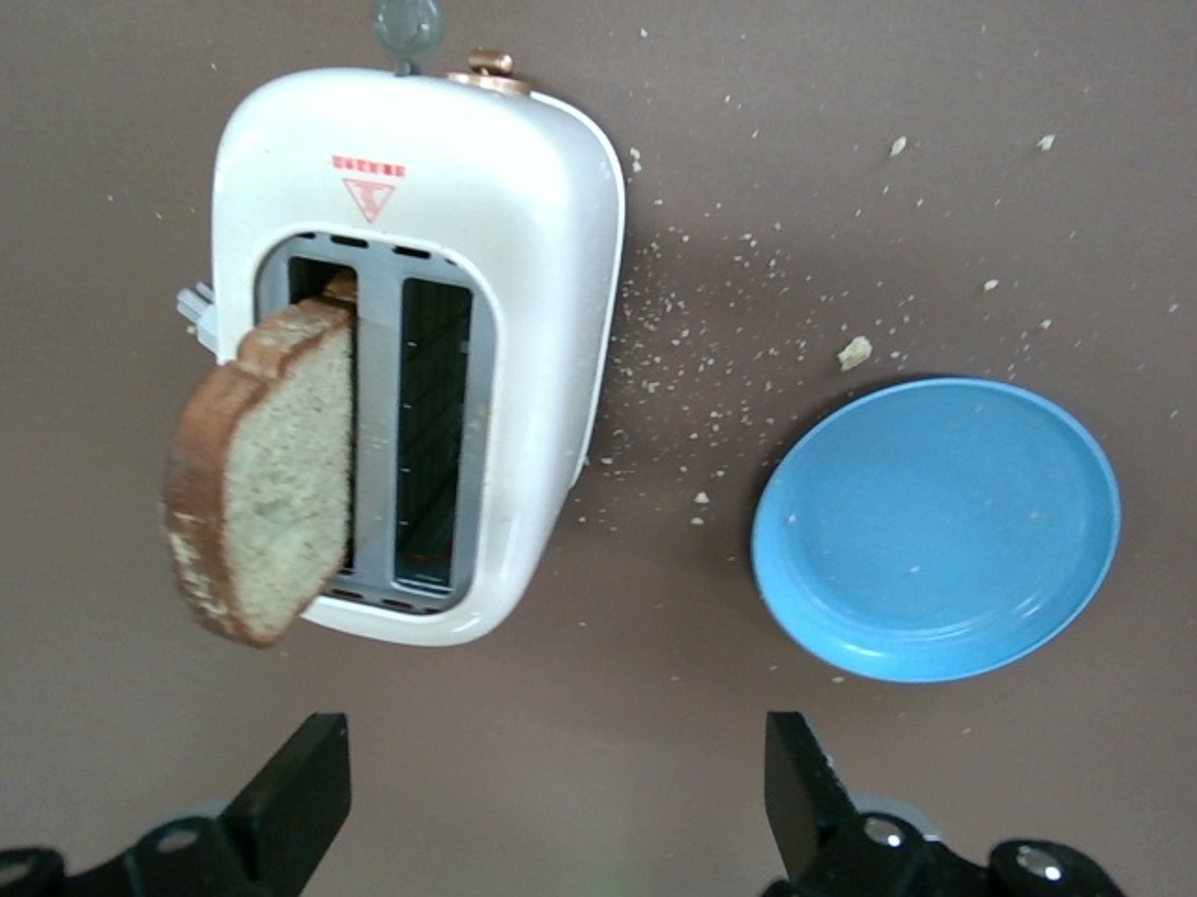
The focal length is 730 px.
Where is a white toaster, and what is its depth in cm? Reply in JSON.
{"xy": [524, 225], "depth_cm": 23.4}
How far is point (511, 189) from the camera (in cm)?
23.0
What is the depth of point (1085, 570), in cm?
40.9
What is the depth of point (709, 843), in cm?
56.4
